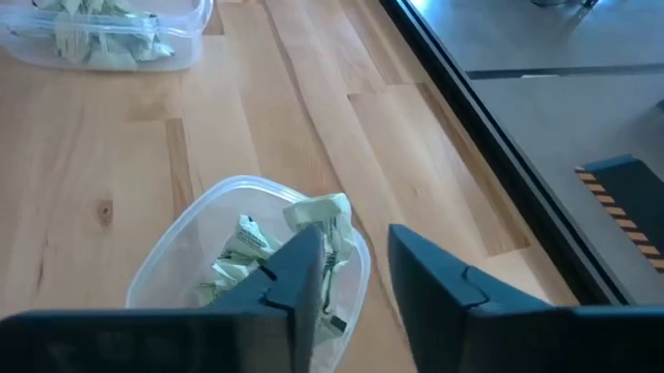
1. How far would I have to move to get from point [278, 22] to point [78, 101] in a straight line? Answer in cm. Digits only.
18.7
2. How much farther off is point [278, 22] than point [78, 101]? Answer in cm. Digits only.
10.1
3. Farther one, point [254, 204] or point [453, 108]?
point [453, 108]
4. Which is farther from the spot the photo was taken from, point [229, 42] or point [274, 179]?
point [229, 42]
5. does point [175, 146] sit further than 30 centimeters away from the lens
No
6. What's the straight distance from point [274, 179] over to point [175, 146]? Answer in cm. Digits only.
6.9
